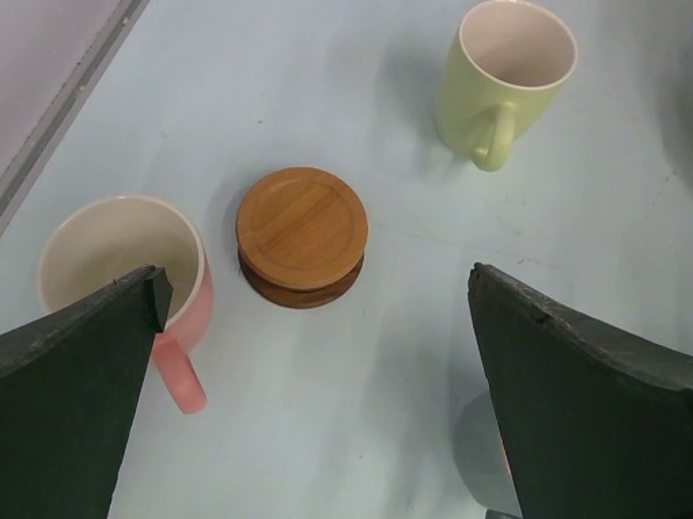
Which of the pink mug at (x=114, y=235) or the yellow-green mug at (x=512, y=55) does not have the other one to its left, from the camera's view?
=> the pink mug
Tap the pink mug at (x=114, y=235) on its side nearest the yellow-green mug at (x=512, y=55). Does it scoot left or right as the camera sees it?
=> left
